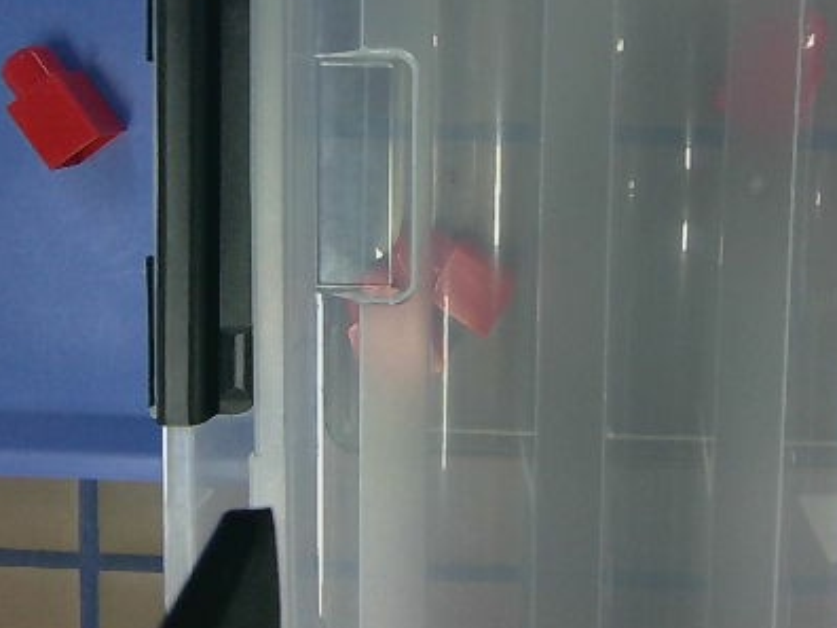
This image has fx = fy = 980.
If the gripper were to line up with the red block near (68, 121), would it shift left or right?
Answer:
left
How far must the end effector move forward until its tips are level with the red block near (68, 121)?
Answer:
29.7 cm
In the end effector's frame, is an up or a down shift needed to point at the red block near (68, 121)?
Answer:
up
